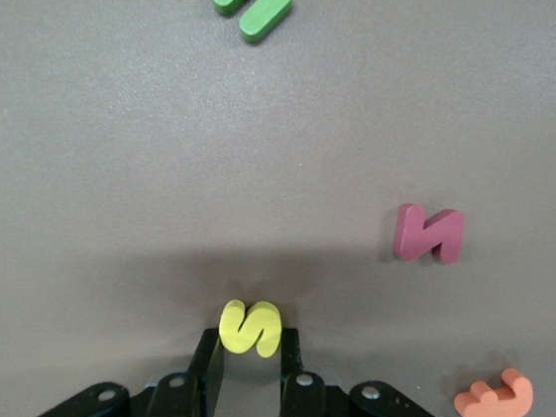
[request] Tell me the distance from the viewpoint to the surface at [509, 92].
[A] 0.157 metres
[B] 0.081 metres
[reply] [A]
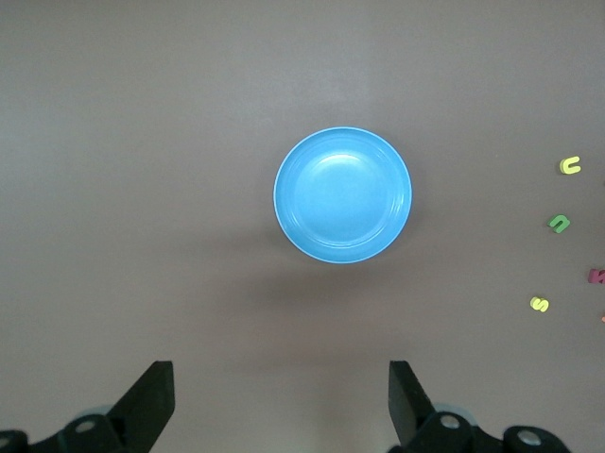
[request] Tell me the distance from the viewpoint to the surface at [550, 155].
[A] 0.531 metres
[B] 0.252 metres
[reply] [A]
